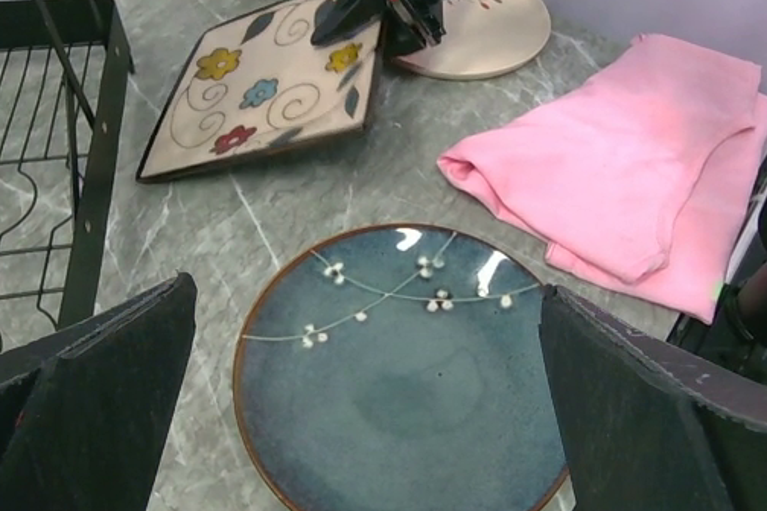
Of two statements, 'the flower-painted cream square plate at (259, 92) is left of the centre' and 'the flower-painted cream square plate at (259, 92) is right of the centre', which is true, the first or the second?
the first
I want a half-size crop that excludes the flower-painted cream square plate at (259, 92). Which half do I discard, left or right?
left
